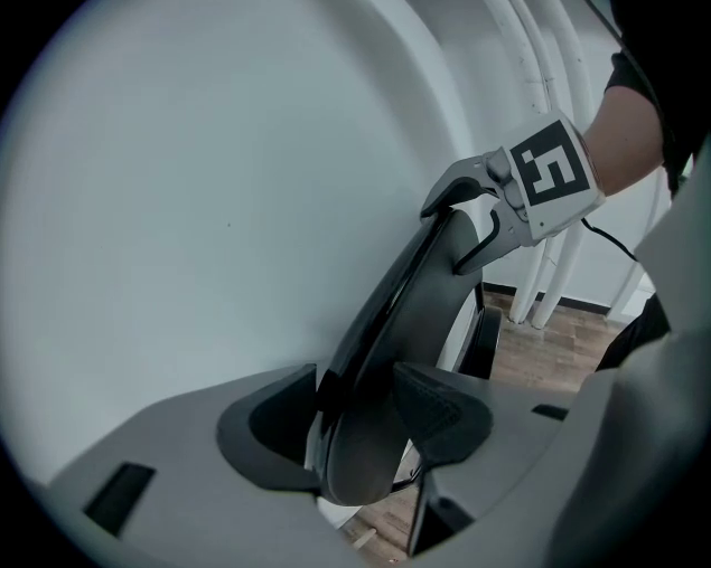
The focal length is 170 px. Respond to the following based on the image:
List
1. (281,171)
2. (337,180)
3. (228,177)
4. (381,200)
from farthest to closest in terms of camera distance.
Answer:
(381,200), (337,180), (281,171), (228,177)

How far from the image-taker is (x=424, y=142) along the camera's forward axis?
0.242 metres

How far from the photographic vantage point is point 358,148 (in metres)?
0.146

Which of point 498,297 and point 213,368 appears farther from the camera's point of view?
point 498,297

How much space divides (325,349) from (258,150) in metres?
0.172

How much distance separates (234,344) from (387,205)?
206mm

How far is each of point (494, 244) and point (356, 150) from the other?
178mm

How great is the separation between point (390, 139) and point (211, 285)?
0.248 meters

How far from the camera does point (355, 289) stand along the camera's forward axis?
173 millimetres

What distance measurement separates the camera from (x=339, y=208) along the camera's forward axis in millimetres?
145

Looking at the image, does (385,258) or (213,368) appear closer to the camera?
(213,368)

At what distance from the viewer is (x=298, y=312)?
132 millimetres

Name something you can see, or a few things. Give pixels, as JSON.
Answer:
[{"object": "backrest", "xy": [401, 323]}]

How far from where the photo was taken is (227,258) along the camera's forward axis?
9.0 cm

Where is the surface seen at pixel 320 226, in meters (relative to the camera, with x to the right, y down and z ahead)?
(-0.029, -0.048, 0.135)

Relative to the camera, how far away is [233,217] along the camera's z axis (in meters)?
0.087

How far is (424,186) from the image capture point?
0.251 meters

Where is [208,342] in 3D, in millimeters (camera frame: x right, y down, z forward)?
(-95, 38, 86)
